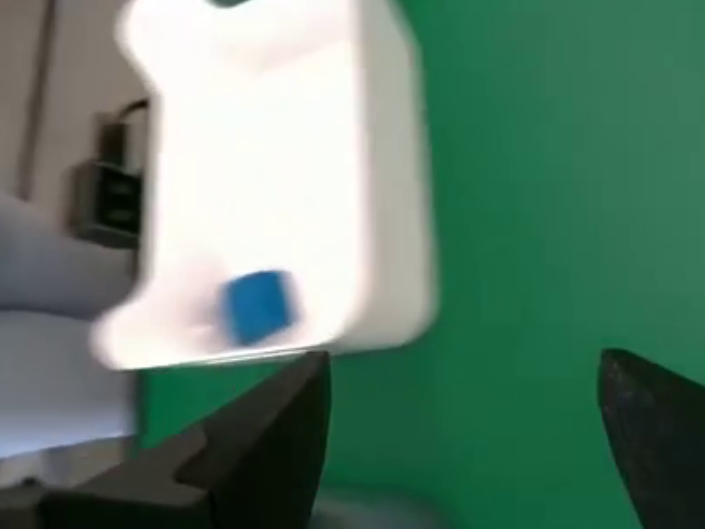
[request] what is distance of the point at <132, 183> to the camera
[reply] 37.2 cm.
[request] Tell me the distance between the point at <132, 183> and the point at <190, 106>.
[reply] About 7.5 cm, straight-line.
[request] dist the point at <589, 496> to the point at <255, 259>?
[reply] Estimated: 20.9 cm.
